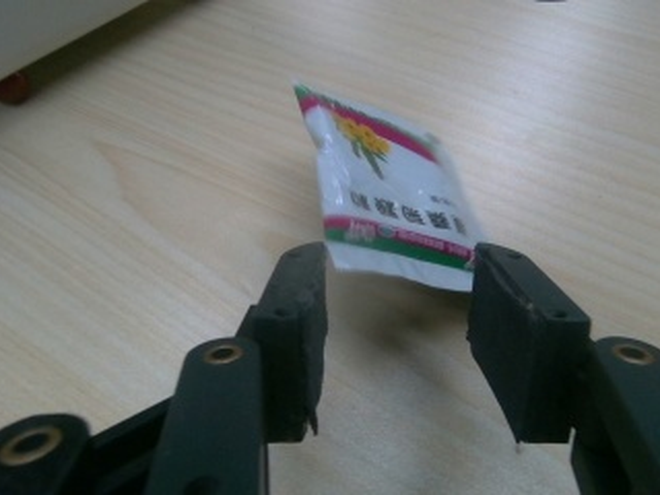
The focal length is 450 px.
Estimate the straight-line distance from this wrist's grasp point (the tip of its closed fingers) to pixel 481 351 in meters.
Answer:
0.030

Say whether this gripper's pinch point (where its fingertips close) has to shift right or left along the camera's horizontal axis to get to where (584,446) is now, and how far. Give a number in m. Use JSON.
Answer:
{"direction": "right", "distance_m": 0.023}

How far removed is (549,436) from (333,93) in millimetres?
167

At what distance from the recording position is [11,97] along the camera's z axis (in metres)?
0.193

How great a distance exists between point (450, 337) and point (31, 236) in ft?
0.456

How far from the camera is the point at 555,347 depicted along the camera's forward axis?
0.068 metres

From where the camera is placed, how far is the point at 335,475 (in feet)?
0.355

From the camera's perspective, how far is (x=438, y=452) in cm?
11.1

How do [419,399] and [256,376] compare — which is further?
[419,399]

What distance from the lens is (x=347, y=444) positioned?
112 millimetres

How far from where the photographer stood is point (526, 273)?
0.270ft

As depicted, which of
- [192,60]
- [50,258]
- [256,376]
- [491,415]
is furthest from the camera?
[192,60]

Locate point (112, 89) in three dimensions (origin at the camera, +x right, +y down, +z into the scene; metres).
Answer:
(-0.095, -0.070, 0.203)

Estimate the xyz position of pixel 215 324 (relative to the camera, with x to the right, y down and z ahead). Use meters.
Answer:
(-0.033, 0.023, 0.133)

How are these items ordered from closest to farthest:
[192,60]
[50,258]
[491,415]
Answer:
[491,415]
[50,258]
[192,60]

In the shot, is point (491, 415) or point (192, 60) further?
point (192, 60)

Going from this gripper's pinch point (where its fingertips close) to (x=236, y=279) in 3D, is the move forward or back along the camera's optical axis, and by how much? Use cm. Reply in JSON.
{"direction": "forward", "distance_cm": 3.1}

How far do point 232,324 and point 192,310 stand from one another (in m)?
0.013

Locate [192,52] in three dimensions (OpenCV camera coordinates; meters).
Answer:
(-0.066, -0.095, 0.221)

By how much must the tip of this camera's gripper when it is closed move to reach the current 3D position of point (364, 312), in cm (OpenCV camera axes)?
(-0.6, 1.3, 2.3)

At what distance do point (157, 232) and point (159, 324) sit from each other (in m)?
0.035

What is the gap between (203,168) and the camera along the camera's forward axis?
0.566 feet

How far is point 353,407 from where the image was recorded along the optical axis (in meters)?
0.118

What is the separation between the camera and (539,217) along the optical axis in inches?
6.15

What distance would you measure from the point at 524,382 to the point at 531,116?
6.08 inches

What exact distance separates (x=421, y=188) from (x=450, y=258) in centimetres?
2.7

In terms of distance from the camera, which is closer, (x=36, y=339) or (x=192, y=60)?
(x=36, y=339)
